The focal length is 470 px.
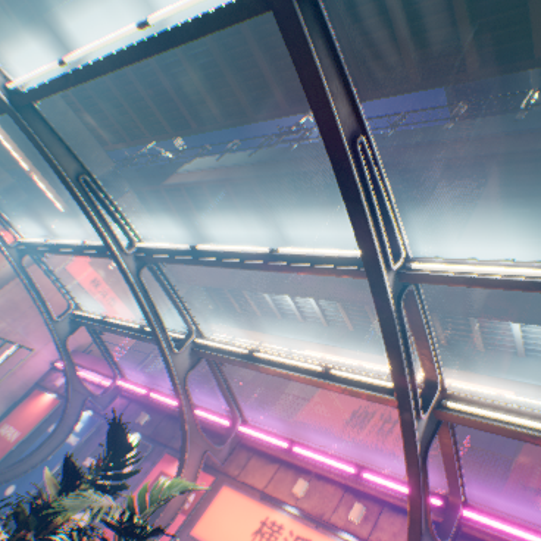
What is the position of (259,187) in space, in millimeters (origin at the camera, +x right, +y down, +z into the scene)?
(-290, -3507, 21696)

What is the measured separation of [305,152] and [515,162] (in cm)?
935

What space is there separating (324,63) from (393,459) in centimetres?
1008

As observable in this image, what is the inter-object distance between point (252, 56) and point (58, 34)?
7928mm

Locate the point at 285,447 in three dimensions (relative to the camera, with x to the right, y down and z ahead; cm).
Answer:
(46, 495, 1266)

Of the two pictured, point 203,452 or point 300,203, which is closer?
point 203,452

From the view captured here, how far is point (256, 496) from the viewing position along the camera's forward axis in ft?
42.7

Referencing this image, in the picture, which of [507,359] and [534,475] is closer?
[534,475]

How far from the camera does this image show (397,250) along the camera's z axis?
21.7 feet

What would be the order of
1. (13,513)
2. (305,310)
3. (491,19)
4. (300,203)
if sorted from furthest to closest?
(305,310)
(300,203)
(491,19)
(13,513)

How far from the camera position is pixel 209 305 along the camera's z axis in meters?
31.9

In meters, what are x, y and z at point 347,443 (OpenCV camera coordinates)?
(2.26, 5.03, 12.96)

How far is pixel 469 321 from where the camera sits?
1829 cm

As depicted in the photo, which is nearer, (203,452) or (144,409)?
(203,452)

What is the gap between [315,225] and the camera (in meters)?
21.2

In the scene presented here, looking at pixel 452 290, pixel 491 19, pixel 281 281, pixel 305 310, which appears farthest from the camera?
pixel 305 310

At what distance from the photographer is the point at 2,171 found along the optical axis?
37.3 m

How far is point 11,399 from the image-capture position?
23.9m

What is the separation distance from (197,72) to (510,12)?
11594 millimetres

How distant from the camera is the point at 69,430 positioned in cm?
1804

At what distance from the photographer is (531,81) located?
2458cm

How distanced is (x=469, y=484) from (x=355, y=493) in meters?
2.98

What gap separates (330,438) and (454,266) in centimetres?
893
